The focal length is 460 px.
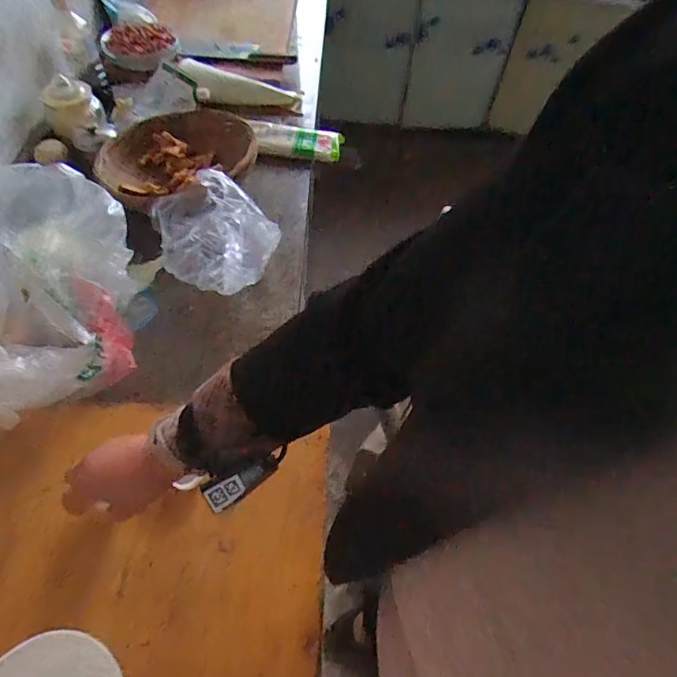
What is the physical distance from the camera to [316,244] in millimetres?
1308

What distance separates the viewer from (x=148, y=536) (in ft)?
1.62

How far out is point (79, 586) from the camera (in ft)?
1.52

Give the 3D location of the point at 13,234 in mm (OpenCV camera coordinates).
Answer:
(-439, -140, 615)

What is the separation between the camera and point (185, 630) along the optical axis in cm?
45.0

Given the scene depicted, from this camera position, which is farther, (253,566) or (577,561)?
(253,566)

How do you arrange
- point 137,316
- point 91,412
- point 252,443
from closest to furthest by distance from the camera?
point 252,443 → point 91,412 → point 137,316

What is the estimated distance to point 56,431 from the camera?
0.57 metres

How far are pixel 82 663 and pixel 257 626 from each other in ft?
0.51

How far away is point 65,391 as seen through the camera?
559 millimetres

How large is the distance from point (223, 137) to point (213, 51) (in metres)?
0.46

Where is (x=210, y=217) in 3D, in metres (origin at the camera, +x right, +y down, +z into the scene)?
(-0.212, -0.200, 0.754)

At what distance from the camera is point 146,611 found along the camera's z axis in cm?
45.5

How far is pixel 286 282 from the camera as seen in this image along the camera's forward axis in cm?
78.2

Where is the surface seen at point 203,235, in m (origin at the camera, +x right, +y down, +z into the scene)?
(-0.225, -0.172, 0.762)

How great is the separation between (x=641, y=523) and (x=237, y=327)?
0.65 m

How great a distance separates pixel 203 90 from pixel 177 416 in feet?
2.87

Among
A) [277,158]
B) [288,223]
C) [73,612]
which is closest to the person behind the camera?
[73,612]

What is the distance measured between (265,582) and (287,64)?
123.3 centimetres

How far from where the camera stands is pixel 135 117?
1.01 m

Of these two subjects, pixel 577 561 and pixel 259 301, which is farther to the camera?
pixel 259 301

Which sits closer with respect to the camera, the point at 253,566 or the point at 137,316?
the point at 253,566

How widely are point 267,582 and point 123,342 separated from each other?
1.170 ft
